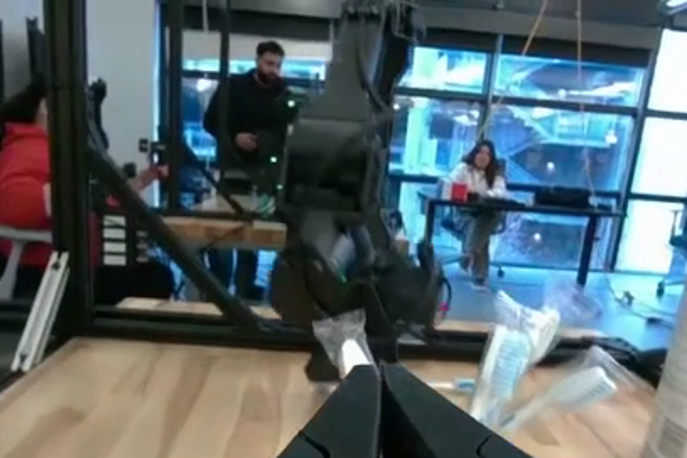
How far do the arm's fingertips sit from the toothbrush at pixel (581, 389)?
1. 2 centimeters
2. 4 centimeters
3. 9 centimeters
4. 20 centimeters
4
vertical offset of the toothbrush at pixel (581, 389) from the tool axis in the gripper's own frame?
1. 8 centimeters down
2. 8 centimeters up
1
